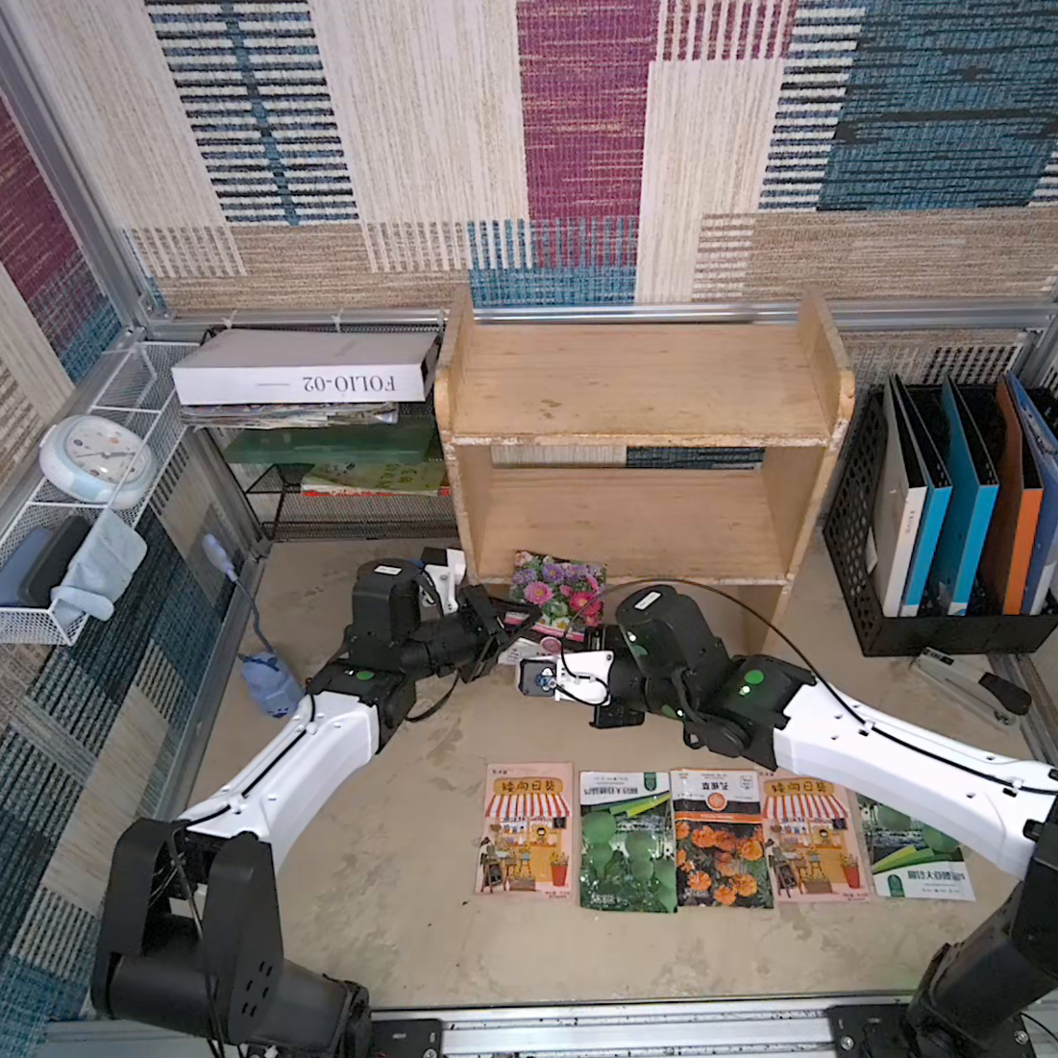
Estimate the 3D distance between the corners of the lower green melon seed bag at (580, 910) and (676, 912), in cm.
11.1
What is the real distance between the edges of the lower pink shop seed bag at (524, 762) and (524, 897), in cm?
16.6
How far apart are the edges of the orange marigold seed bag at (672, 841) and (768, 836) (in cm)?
11.8
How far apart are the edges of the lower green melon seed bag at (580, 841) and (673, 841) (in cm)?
11.3
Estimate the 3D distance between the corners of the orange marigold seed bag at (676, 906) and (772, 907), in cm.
11.0
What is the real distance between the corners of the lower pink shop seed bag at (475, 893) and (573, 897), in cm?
11.6
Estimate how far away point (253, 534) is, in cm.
122.8
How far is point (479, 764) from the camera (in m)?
0.957
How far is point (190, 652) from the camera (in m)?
1.080
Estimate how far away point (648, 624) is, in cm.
59.4
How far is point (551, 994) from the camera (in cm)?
79.2
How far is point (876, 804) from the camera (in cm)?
52.8
